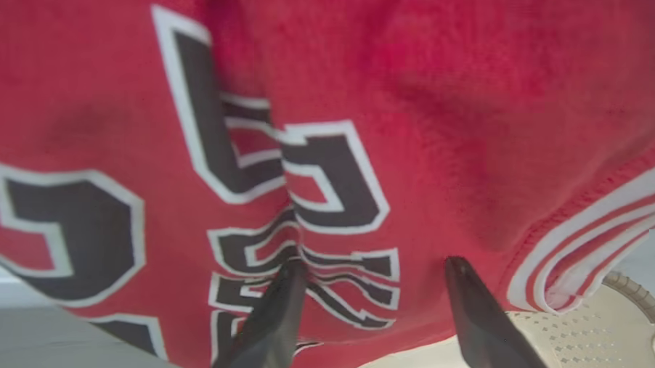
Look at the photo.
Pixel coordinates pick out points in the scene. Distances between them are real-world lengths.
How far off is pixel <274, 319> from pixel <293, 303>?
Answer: That's roughly 9 mm.
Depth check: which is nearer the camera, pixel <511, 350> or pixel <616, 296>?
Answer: It looks like pixel <511, 350> is nearer.
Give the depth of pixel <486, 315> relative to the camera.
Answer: I'd say 71 mm.
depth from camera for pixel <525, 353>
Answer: About 61 mm from the camera.
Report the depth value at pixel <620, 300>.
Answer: 185 mm.
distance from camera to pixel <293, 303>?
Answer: Approximately 87 mm.
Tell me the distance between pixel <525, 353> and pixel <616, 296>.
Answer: Straight line: 187 mm.
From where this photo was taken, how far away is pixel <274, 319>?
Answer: Pixel <274, 319> sits about 79 mm away.
